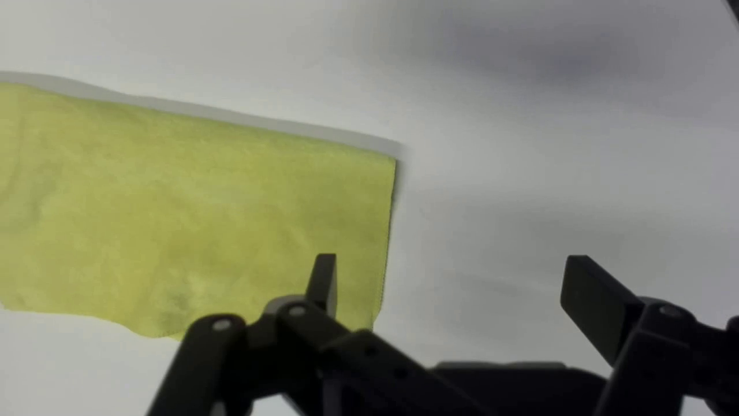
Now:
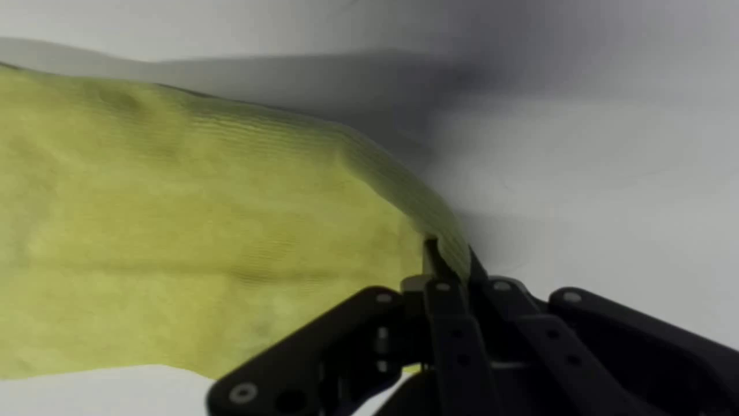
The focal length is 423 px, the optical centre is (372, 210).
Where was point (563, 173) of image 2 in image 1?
[474, 205]
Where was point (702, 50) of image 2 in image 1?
[583, 121]
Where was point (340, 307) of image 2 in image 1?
on the gripper
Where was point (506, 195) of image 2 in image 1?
[427, 216]
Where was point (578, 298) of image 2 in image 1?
on the gripper
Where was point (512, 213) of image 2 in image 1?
[433, 233]
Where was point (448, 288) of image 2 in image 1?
on the gripper
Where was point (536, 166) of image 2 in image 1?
[451, 195]
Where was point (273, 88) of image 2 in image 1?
[261, 110]
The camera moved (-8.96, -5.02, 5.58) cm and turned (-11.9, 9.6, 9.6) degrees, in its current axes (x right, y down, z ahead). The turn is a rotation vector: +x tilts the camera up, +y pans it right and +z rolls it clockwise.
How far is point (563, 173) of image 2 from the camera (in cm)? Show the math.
Match in image 1: (474, 205)
Lens distortion: small
With the camera's turn undone = (474, 205) rotated by (11.9, -9.6, -9.6) degrees = (393, 106)
Disparity in x = 393 - 563 = -170 px
Pixels from centre = 393 - 372 = 21 px
Depth = (focal length * move right - pixels from centre * move ahead) / disparity = (423 * (-8.96) - 21 * 5.58) / (-170) = (-3790.08 - 117.18) / (-170) = -3907.26 / (-170) = 23.0 cm
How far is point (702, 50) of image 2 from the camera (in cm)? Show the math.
Match in image 1: (583, 121)
Lens distortion: small
With the camera's turn undone = (583, 121) rotated by (11.9, -9.6, -9.6) degrees = (488, 4)
Disparity in x = 488 - 702 = -214 px
Pixels from centre = 488 - 372 = 116 px
Depth = (focal length * move right - pixels from centre * move ahead) / disparity = (423 * (-8.96) - 116 * 5.58) / (-214) = (-3790.08 - 647.28) / (-214) = -4437.36 / (-214) = 20.7 cm
